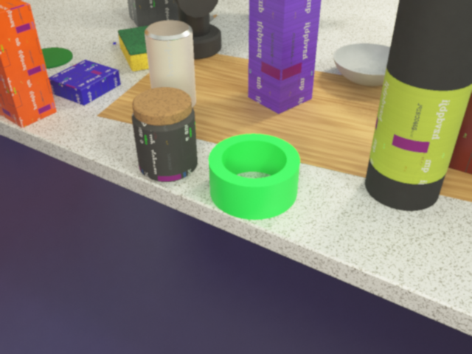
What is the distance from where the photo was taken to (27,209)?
1.763 metres

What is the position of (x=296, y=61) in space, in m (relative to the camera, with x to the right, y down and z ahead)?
(0.087, -0.165, 0.737)

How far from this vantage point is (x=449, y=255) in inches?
21.23

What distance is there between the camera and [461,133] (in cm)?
62.6

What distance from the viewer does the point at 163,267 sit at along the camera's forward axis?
1.551 m

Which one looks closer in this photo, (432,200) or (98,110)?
(432,200)

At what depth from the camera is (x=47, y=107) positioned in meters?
0.760

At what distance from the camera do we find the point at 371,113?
768mm

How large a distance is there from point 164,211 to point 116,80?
96.0 centimetres

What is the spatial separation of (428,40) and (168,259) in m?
1.228

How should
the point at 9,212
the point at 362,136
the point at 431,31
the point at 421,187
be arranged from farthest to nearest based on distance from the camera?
the point at 9,212 → the point at 362,136 → the point at 421,187 → the point at 431,31

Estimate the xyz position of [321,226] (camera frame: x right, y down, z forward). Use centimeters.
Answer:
(9.6, 5.6, 57.5)

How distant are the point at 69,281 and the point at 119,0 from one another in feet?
2.675

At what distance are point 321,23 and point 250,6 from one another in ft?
1.256

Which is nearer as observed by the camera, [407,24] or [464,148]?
[407,24]

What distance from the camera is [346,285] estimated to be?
149.2 centimetres

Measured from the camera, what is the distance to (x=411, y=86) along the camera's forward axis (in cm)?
50.8
